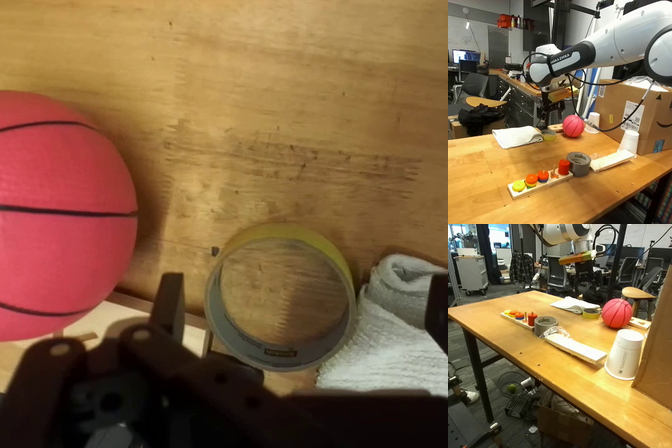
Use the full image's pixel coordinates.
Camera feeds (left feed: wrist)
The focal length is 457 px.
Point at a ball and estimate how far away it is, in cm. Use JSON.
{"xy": [2, 214], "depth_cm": 17.0}
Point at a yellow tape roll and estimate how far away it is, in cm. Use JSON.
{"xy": [282, 355], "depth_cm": 26.6}
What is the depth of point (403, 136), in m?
0.223
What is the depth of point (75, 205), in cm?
18.5
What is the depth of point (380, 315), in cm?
23.3
